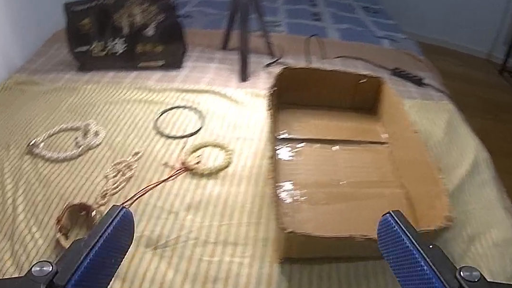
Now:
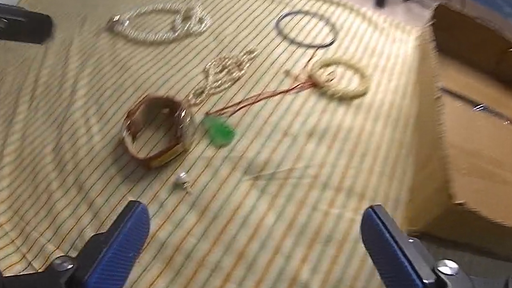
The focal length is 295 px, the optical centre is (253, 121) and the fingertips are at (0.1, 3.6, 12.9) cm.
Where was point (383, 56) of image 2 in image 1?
[243, 127]
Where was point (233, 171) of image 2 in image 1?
[138, 247]
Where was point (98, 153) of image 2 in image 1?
[44, 252]
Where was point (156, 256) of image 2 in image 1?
out of view
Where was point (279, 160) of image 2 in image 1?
[168, 232]
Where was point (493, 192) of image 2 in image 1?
[353, 209]
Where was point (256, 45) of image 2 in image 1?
[141, 146]
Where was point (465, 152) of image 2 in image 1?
[321, 185]
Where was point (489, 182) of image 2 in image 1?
[351, 202]
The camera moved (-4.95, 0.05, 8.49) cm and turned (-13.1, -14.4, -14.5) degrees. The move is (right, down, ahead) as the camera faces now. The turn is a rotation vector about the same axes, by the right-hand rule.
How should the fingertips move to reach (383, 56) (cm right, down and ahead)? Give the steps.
In image 1: (243, 127)
Lens distortion: too large to triangulate
Depth ≈ 30.2 cm
Right of the camera ≈ 14.5 cm
Down from the camera ≈ -7.3 cm
Offset = (right, down, depth) − fingertips = (14.5, -7.3, 30.2) − (0.1, 3.6, 12.9) = (14.4, -10.9, 17.3) cm
If I closed now, would that point be between the fingertips? no
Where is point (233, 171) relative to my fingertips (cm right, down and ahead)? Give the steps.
In image 1: (138, 247)
Lens distortion: too large to triangulate
Depth ≈ 21.4 cm
Right of the camera = (x − centre x) × depth ÷ focal length = (233 − 253) × 21.4 ÷ 295 = -1.5 cm
Down from the camera = (y − centre y) × depth ÷ focal length = (171 − 121) × 21.4 ÷ 295 = 3.6 cm
Offset = (right, down, depth) − fingertips = (-1.5, 3.6, 21.4) − (0.1, 3.6, 12.9) = (-1.6, 0.0, 8.5) cm
If I closed now, would that point be between the fingertips? no
